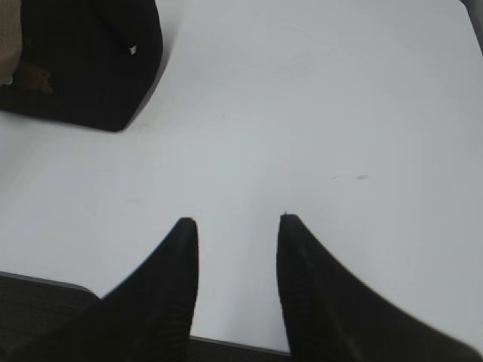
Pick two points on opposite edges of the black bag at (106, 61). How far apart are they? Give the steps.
Real size ≈ 16.8 cm
Endpoints: (23, 46), (162, 71)
Size in the image = √((162 - 23)² + (71 - 46)²) = 141 px
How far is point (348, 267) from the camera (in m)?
0.347
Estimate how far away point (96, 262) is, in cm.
34.5
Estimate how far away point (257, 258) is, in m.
0.350
